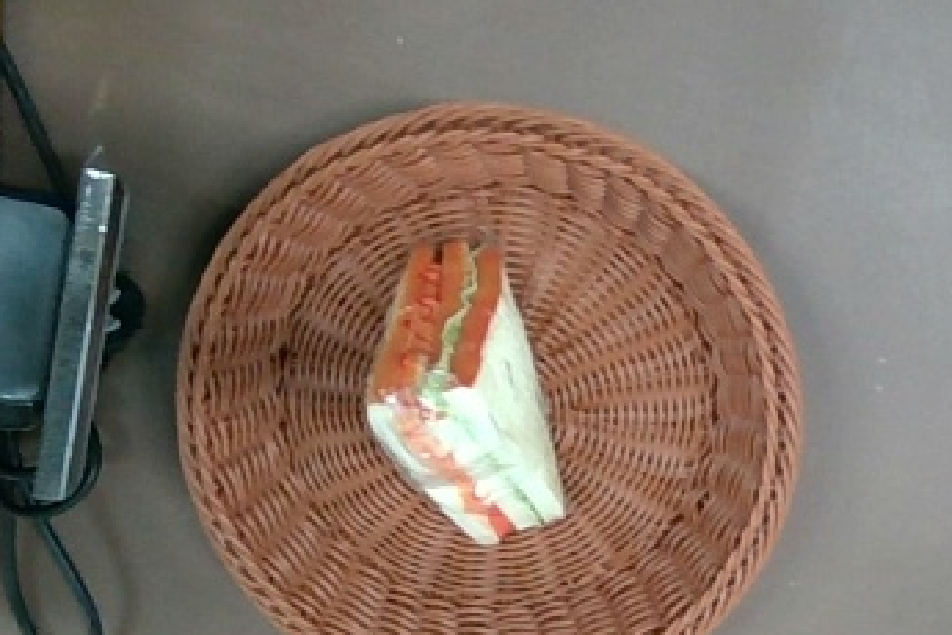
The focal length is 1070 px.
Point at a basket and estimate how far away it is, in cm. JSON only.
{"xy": [302, 531], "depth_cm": 55.0}
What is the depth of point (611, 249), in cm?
52.0
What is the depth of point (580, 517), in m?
0.55
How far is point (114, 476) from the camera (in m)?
0.57
